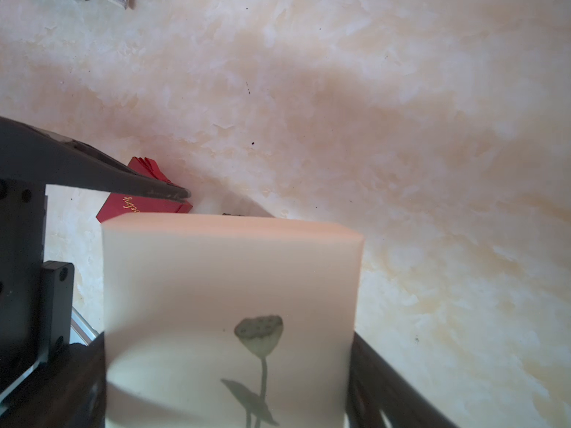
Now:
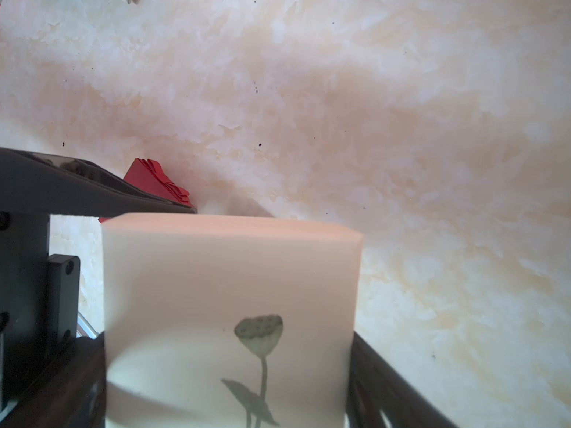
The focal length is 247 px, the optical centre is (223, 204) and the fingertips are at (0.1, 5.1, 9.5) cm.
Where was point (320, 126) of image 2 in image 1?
[309, 125]
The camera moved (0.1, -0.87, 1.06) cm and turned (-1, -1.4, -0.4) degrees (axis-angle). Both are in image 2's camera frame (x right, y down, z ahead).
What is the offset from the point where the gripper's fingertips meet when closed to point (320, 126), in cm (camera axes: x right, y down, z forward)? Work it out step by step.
In image 1: (309, 125)
Lens distortion: small
Without the rotation = (309, 125) rotated by (1, 1.4, 0.4) degrees = (317, 120)
Shift in y = 120 − 126 = -6 px, too small to triangulate
Estimated depth ≈ 24.1 cm
Right of the camera ≈ 9.5 cm
Down from the camera ≈ -7.1 cm
From the fingertips = (right, down, depth) − fingertips = (9.5, -7.1, 24.1) − (0.1, 5.1, 9.5) = (9.4, -12.2, 14.6) cm
Would closing now pinch that exact spot? no
